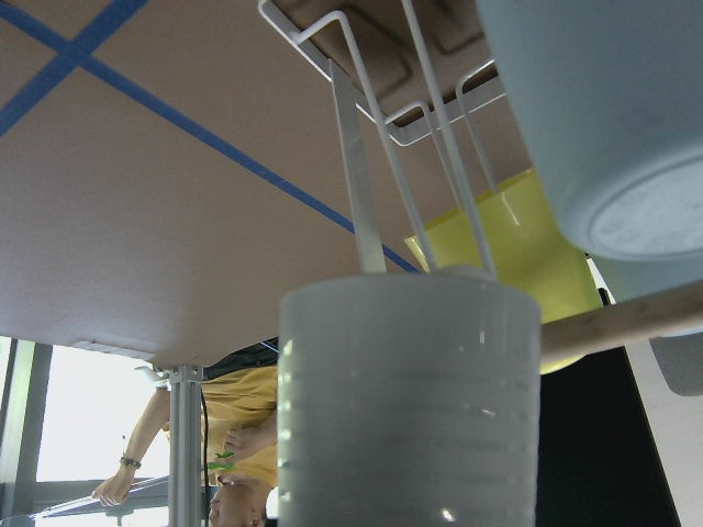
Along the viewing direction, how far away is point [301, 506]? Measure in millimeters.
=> Approx. 108 millimeters
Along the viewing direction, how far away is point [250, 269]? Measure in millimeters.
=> Approx. 478 millimeters
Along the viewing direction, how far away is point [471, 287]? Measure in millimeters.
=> Approx. 108 millimeters
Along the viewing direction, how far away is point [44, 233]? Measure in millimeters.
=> Approx. 380 millimeters
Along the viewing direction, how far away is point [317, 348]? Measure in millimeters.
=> Approx. 111 millimeters
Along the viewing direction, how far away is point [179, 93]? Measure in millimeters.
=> Approx. 274 millimeters
